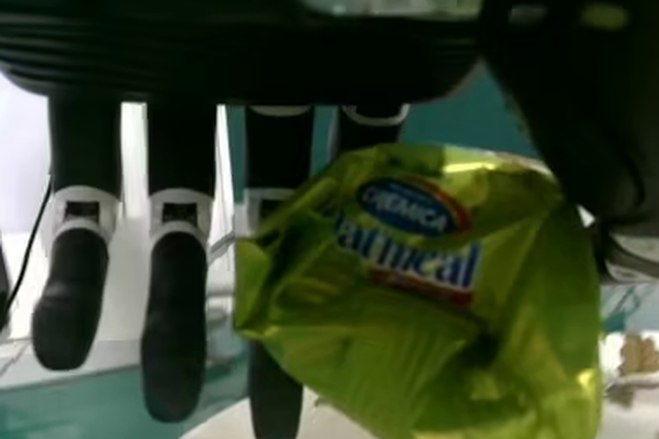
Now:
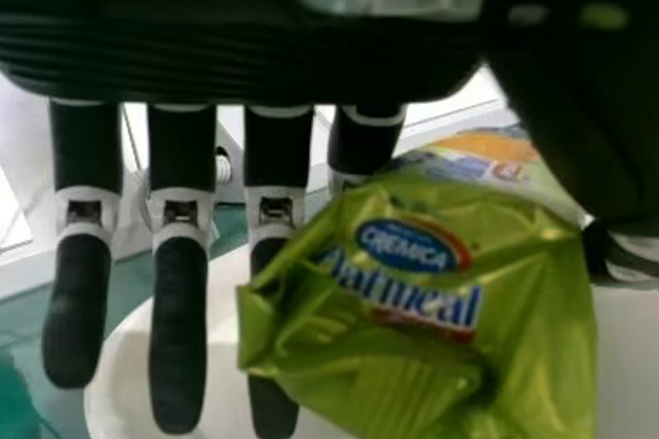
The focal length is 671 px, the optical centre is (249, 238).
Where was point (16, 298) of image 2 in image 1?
[41, 386]
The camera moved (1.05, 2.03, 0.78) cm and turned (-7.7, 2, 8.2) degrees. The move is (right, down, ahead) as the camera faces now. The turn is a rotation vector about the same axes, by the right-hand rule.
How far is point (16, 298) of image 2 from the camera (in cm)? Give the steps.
In image 1: (41, 386)
Lens distortion: too large to triangulate
Estimated depth ≈ 39.2 cm
